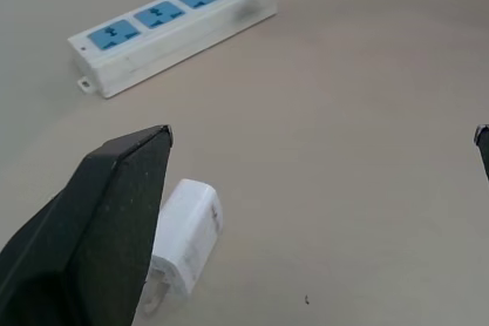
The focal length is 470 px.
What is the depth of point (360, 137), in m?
0.296
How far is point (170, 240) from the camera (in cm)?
21.2
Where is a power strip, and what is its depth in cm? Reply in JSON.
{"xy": [127, 49], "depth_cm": 34.6}
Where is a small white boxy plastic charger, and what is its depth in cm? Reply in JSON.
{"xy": [189, 225], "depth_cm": 21.8}
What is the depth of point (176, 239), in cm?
21.2
